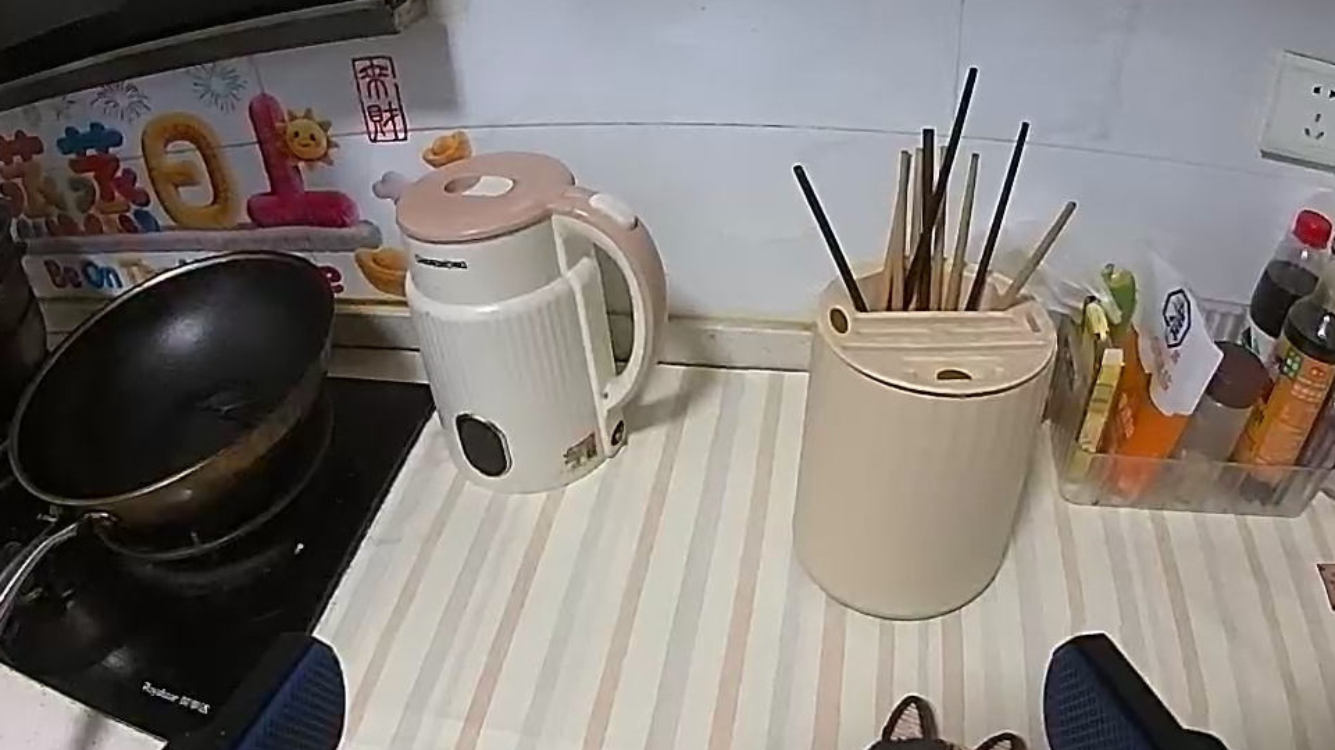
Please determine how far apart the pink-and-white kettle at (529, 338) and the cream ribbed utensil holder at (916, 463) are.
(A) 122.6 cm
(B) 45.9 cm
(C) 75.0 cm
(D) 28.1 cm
D
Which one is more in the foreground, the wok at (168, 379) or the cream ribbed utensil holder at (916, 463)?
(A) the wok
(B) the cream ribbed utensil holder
B
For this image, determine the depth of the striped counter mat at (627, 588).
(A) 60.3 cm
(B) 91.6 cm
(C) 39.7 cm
A
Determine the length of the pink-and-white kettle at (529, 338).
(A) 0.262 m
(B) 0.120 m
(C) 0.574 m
A
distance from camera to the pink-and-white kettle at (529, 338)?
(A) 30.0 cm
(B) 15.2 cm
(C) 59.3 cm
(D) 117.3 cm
C
